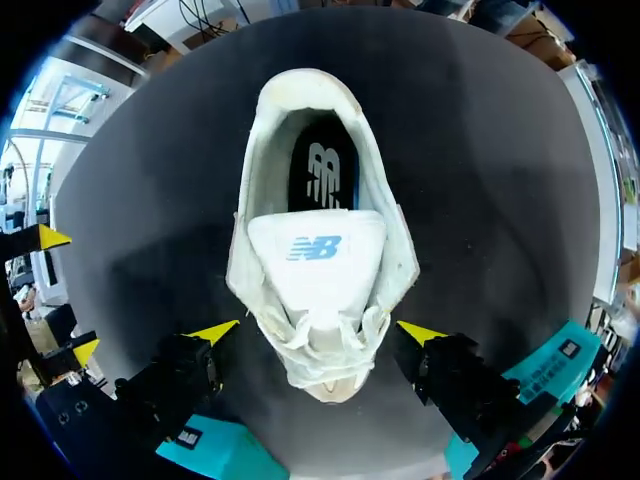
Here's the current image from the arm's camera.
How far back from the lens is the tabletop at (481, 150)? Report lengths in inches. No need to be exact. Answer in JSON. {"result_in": 7}
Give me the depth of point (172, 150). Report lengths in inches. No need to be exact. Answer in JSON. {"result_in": 8}
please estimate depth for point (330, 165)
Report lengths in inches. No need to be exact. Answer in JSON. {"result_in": 6}
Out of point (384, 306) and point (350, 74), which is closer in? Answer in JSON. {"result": "point (384, 306)"}
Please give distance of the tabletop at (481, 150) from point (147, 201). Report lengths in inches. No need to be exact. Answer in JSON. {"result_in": 17}
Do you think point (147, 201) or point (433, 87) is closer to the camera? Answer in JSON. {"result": "point (433, 87)"}
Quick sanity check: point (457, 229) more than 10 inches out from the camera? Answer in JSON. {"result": false}
